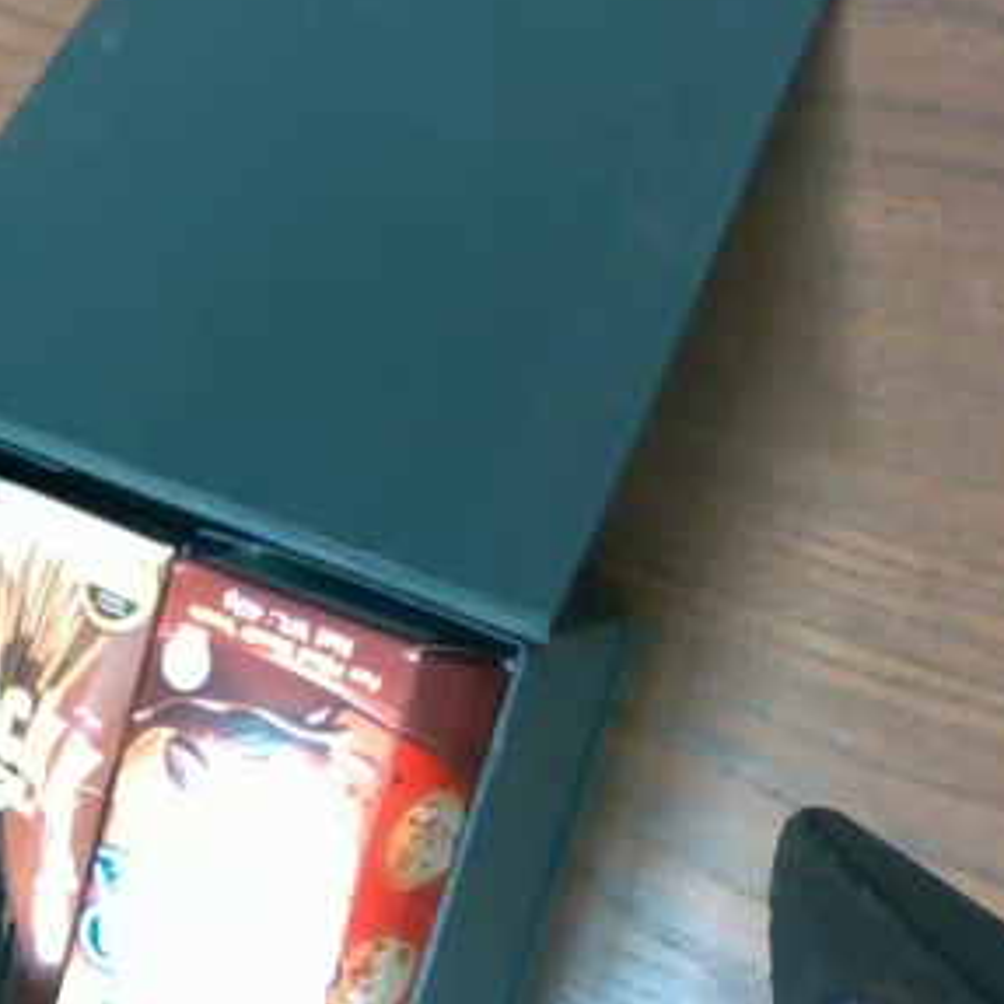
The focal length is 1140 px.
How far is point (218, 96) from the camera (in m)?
0.302
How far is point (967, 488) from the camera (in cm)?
25.2
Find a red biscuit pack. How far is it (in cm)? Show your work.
Location: (306, 736)
Edge pixels: (102, 834), (431, 930)
Apparent size = sqrt((431 - 102)^2 + (930 - 834)^2) = 343 px
Physical size ≈ 7.3 cm
Depth = focal length * physical size / apparent size = 1140 * 7.3 / 343 = 24.3 cm
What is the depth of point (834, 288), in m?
0.266
